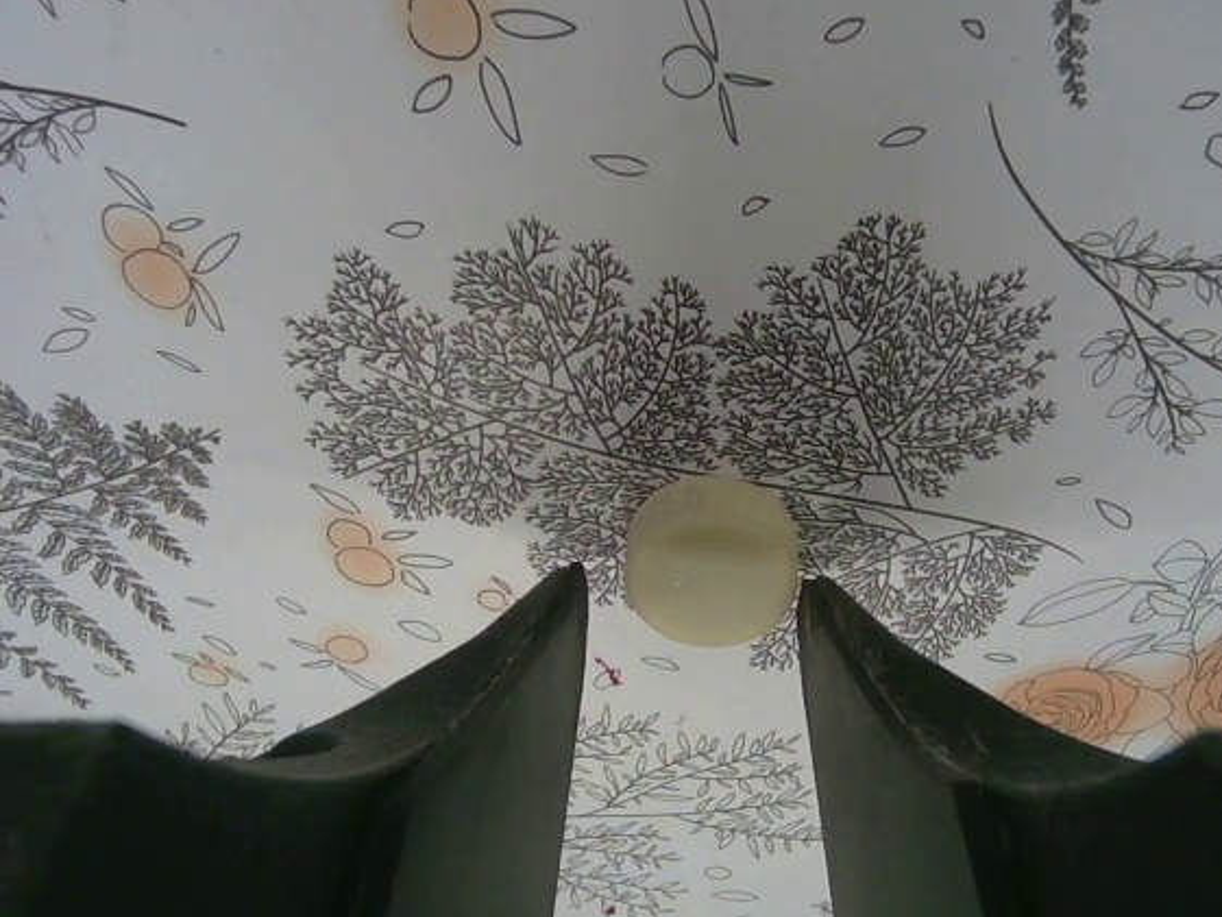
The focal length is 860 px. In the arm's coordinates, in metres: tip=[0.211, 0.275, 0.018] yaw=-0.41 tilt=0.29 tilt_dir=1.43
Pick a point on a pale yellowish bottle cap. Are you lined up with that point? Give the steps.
Pale yellowish bottle cap: pixel (711, 560)
Spot straight below the gripper: (691, 590)
Error right in the image ≈ 0.004 m
Error up in the image ≈ 0.013 m
Image right, in the arm's axes = (cos(yaw), sin(yaw)) = (cos(-0.41), sin(-0.41)) = (0.917, -0.399)
Image up, in the arm's axes = (-sin(yaw), cos(yaw)) = (0.399, 0.917)
Move = error right × image right + error up × image up = 0.004 × (0.917, -0.399) + 0.013 × (0.399, 0.917) = (0.009, 0.010) m
Goal = tip + move = (0.211, 0.275) + (0.009, 0.010) = (0.220, 0.285) m
Length of the move = √(0.009² + 0.010²) = 0.013 m
Lined up (within 0.02 m)? 0.013 < 0.02, so yes
